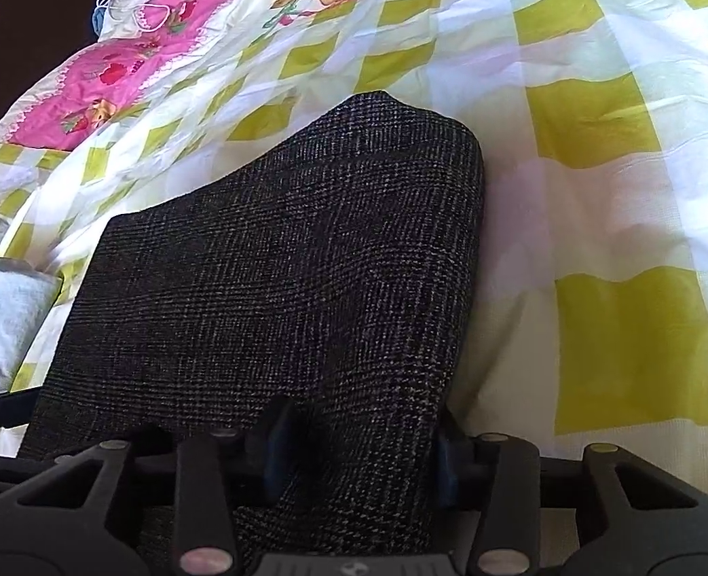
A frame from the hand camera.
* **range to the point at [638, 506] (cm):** 7.0
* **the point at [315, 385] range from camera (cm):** 13.9
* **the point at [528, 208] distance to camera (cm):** 18.1
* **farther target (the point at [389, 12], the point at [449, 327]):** point at [389, 12]
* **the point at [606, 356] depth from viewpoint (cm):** 13.7
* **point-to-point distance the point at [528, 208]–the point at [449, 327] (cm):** 7.6
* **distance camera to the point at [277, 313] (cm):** 16.3
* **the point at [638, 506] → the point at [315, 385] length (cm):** 9.1
